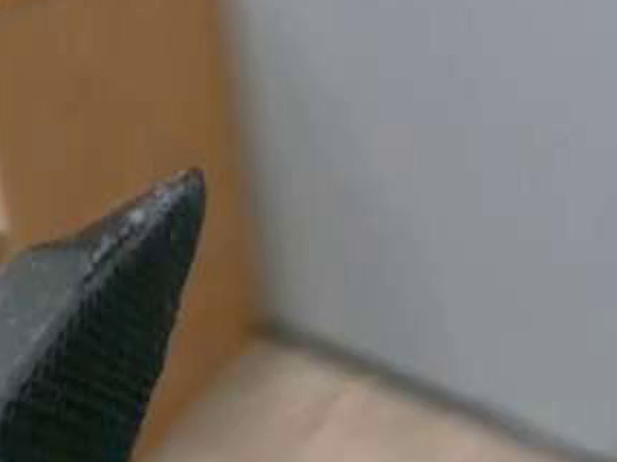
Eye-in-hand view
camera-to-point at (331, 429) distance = 92.5 cm.
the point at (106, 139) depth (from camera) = 79.3 cm.
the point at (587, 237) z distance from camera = 68.4 cm.
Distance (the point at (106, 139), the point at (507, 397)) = 50.6 cm.
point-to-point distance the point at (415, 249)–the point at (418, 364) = 13.4 cm.
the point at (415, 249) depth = 83.5 cm.
